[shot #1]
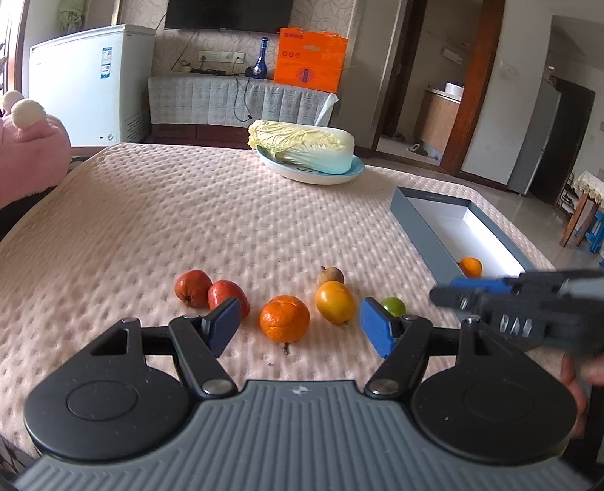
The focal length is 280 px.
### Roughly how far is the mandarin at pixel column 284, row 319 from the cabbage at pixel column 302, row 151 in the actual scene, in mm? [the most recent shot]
348 mm

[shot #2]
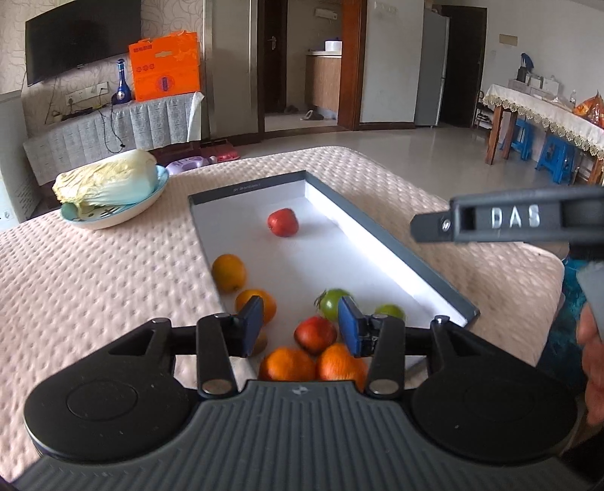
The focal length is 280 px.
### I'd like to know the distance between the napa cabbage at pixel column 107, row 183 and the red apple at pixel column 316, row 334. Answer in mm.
372 mm

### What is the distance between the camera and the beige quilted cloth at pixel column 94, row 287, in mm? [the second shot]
255 mm

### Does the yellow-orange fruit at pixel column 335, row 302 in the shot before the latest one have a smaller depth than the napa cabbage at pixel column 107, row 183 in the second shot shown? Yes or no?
yes

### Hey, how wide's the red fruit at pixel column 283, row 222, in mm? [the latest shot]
33 mm

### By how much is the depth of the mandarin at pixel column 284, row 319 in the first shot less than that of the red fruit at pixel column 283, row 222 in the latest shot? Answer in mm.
118 mm

